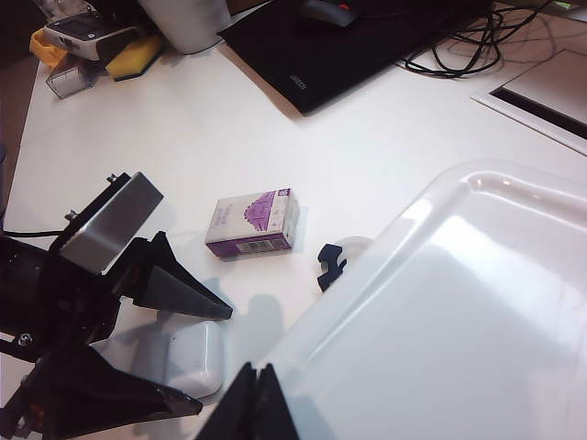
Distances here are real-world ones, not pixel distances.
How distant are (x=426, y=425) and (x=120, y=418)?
0.579 feet

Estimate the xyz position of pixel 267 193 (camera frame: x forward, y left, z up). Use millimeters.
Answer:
(373, 28, 22)

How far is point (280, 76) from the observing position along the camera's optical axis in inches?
20.71

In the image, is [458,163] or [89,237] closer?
[89,237]

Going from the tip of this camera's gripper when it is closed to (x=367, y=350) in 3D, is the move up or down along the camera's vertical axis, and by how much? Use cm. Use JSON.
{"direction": "down", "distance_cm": 4.9}

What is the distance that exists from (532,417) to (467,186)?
177 mm

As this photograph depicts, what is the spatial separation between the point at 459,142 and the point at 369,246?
13.9 centimetres

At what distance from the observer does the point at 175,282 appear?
1.019ft

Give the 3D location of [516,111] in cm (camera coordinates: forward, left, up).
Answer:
(37.6, -19.5, 9.6)

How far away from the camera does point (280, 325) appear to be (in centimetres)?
30.9

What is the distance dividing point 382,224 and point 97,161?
44.4 centimetres

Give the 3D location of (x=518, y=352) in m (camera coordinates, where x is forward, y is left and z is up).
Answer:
(0.243, -0.127, -0.078)

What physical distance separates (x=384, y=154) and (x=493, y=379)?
0.733 feet

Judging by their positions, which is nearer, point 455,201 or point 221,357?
point 221,357

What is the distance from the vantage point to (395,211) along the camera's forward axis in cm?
34.6

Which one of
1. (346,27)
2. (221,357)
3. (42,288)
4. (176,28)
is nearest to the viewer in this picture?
(42,288)

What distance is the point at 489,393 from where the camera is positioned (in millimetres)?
233

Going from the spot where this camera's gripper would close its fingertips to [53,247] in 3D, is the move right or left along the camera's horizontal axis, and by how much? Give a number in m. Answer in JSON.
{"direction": "left", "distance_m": 0.117}

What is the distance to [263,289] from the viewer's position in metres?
0.338

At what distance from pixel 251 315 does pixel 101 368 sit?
11.7 cm

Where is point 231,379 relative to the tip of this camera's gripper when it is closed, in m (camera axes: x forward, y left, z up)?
(0.199, 0.038, -0.076)

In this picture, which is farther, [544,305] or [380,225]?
[380,225]

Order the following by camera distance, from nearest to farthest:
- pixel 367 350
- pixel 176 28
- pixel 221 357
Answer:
pixel 367 350 → pixel 221 357 → pixel 176 28

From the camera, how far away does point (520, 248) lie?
286 millimetres

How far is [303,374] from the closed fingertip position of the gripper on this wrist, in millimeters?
187

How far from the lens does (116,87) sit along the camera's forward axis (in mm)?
772

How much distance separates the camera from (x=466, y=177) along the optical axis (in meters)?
0.344
